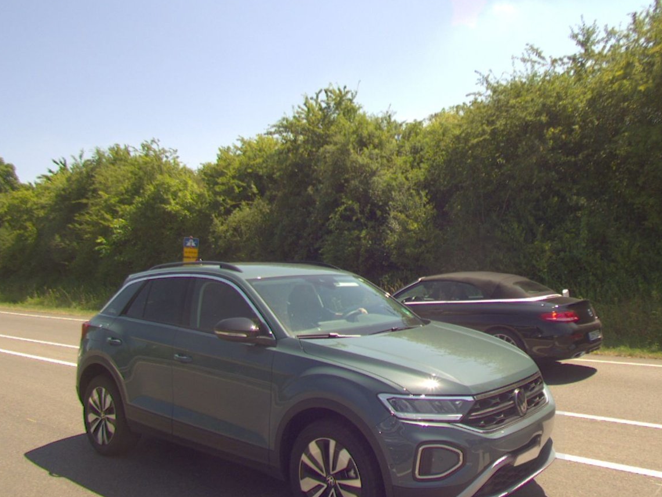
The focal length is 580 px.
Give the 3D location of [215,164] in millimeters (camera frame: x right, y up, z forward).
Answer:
(-4754, 3407, 24892)

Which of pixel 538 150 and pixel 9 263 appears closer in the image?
pixel 538 150

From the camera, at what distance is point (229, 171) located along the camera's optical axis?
24650 mm

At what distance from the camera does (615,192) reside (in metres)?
14.0

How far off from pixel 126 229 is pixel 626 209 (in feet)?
74.7

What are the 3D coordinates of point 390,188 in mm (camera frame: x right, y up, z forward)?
(1829, 1741, 17373)

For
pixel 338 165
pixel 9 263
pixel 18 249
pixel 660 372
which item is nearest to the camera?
pixel 660 372

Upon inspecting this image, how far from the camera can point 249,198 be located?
25.1 metres

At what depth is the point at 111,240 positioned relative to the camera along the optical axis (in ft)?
93.8

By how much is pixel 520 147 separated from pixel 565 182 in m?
1.56

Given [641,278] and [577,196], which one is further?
[577,196]

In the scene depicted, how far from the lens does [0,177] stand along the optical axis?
53174 millimetres

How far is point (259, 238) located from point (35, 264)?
74.7 feet

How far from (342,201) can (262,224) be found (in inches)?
220

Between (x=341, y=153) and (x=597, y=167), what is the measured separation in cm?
745

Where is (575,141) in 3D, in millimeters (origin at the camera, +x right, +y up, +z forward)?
(6777, 2864, 15576)

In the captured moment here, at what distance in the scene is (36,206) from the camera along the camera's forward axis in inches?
1643

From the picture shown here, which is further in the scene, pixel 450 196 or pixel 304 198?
pixel 304 198

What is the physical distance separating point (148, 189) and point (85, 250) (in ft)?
32.9

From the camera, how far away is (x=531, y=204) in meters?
14.5

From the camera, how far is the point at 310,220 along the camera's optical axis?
19.4 meters

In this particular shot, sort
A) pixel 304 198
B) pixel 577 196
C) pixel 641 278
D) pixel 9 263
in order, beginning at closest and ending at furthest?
pixel 641 278
pixel 577 196
pixel 304 198
pixel 9 263

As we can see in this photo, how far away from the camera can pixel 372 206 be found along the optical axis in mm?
18339
